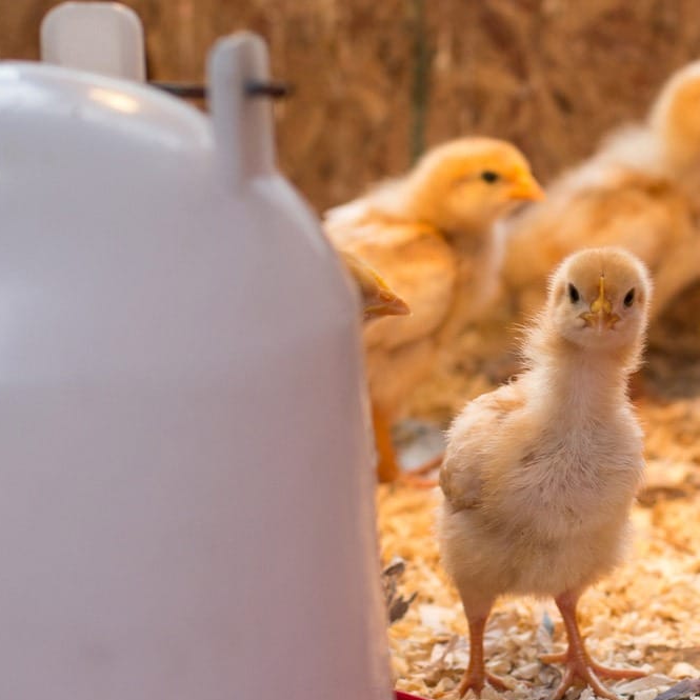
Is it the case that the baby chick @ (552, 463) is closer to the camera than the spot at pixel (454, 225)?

Yep.

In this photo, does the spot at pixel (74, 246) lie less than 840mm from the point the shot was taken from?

Yep.

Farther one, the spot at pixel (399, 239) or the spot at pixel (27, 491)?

The spot at pixel (399, 239).

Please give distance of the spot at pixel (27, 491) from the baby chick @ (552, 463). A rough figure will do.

185mm.

